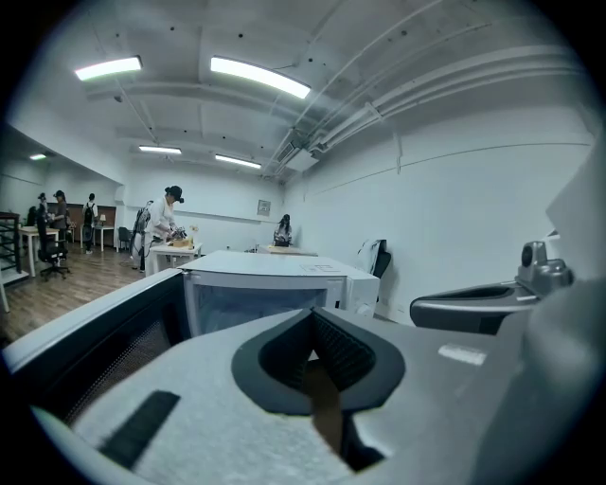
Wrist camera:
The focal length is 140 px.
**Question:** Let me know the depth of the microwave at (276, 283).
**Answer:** Roughly 27 cm.

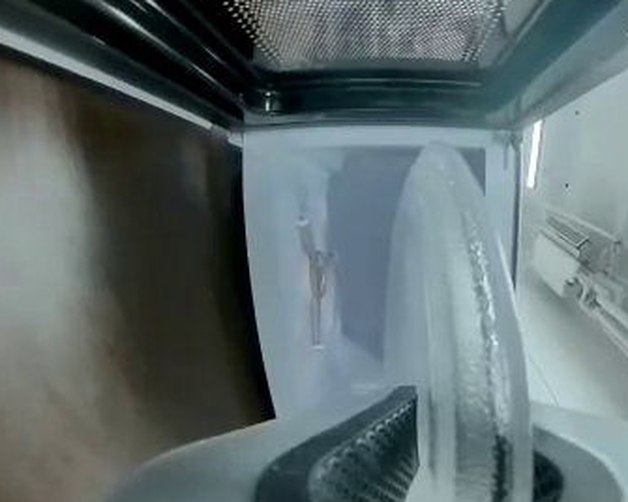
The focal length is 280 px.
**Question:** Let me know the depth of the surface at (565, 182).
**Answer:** Roughly 280 cm.

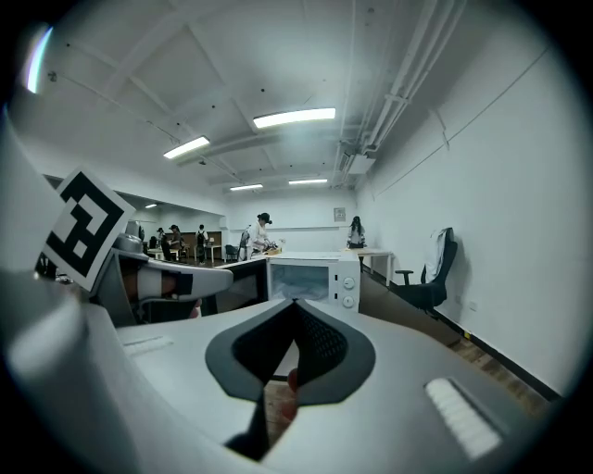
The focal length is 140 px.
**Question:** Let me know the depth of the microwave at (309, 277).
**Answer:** Roughly 84 cm.

